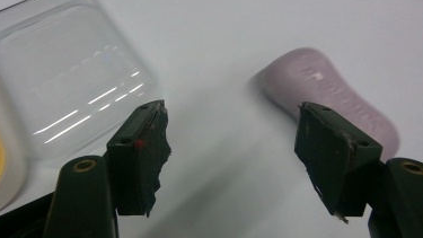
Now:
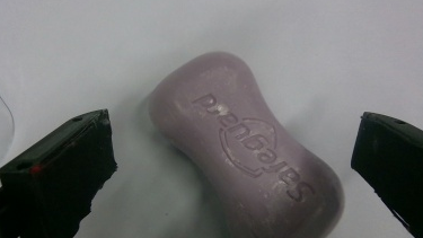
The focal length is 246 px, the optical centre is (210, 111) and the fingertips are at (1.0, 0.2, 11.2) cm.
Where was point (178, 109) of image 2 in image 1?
[290, 75]
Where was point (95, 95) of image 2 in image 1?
[217, 73]
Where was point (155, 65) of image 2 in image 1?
[255, 58]
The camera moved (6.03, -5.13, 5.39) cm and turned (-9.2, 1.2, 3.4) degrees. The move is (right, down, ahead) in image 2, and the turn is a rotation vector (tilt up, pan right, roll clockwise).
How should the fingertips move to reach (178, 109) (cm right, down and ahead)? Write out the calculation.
In image 1: (290, 75)
Lens distortion: small
Corrected for the turn = (290, 75) rotated by (9.2, -1.2, -3.4) degrees = (284, 29)
Parallax in x = 284 - 178 = 106 px
Pixels from centre = 284 - 210 = 74 px
Depth = (focal length * move right - pixels from centre * move ahead) / parallax = (246 * 6.03 - 74 * 5.39) / 106 = (1483.38 - 398.86) / 106 = 1084.52 / 106 = 10.2 cm
Right of the camera = (x - centre x) * depth / focal length = (178 - 210) * 10.2 / 246 = -1.3 cm
Down from the camera = (y - centre y) * depth / focal length = (109 - 111) * 10.2 / 246 = -0.1 cm
From the fingertips = (right, down, depth) - fingertips = (-1.3, -0.1, 10.2) - (1.0, 0.2, 11.2) = (-2.3, -0.3, -1.0) cm
If I closed now, would that point be between the fingertips? maybe
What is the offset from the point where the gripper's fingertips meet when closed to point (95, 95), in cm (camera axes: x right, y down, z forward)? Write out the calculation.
In image 1: (217, 73)
Lens distortion: small
Corrected for the turn = (217, 73) rotated by (9.2, -1.2, -3.4) degrees = (208, 31)
Parallax in x = 208 - 95 = 113 px
Pixels from centre = 208 - 210 = -2 px
Depth = (focal length * move right - pixels from centre * move ahead) / parallax = (246 * 6.03 - (-2) * 5.39) / 113 = (1483.38 - (-10.78)) / 113 = 1494.16 / 113 = 13.2 cm
Right of the camera = (x - centre x) * depth / focal length = (95 - 210) * 13.2 / 246 = -6.2 cm
Down from the camera = (y - centre y) * depth / focal length = (95 - 111) * 13.2 / 246 = -0.9 cm
From the fingertips = (right, down, depth) - fingertips = (-6.2, -0.9, 13.2) - (1.0, 0.2, 11.2) = (-7.2, -1.1, 2.0) cm
If I closed now, would that point be between the fingertips? no
